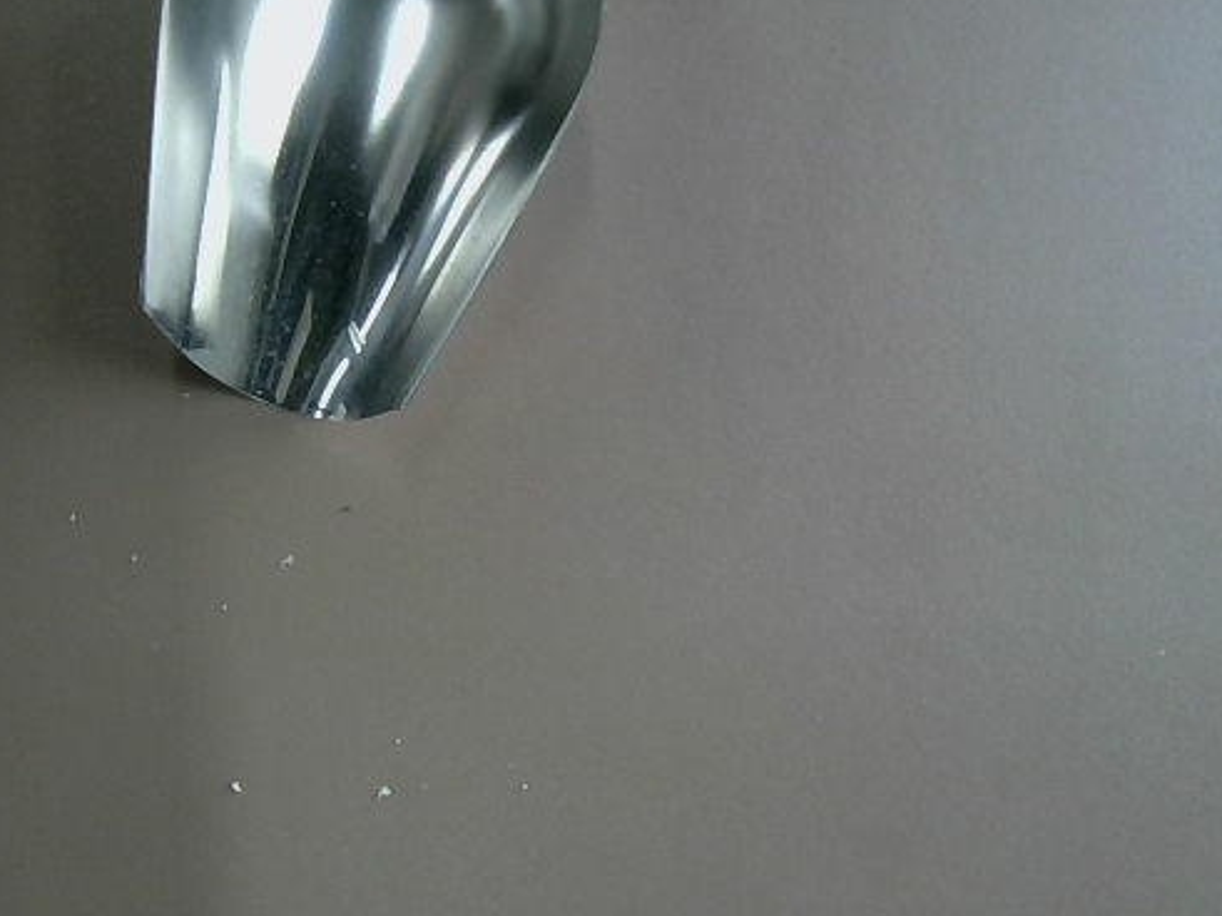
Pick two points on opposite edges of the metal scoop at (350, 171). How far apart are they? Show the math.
Physical size ≈ 8.9 cm
Opposite edges: (151, 158), (536, 185)
Size in the image = √((536 − 151)² + (185 − 158)²) = 386 px
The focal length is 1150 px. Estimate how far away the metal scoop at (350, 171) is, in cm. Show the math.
Depth = focal length × physical size ÷ size in the image = 1150 × 8.9 ÷ 386 = 26.5 cm
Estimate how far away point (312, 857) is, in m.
0.312
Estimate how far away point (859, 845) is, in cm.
32.3
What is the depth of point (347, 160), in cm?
27.4
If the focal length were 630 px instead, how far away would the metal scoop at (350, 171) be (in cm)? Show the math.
Depth = focal length × physical size ÷ size in the image = 630 × 8.9 ÷ 386 = 14.5 cm
